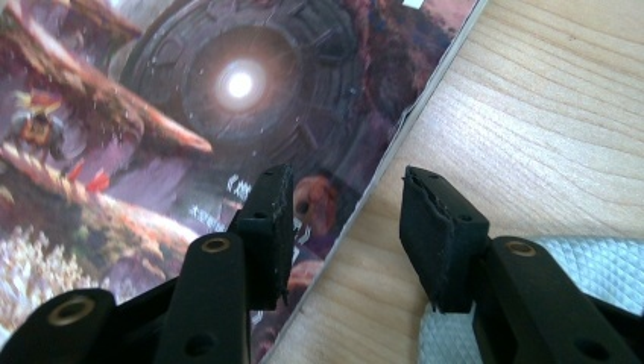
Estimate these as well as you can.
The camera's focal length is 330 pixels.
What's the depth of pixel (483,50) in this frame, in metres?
0.13m, roughly.
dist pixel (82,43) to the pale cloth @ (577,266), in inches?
Roughly 9in.
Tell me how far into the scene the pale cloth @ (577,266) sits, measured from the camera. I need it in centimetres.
That's 11cm.
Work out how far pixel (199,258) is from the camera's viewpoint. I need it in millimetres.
Close to 65mm.
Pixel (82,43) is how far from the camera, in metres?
Around 0.15m.
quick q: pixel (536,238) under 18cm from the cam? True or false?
true
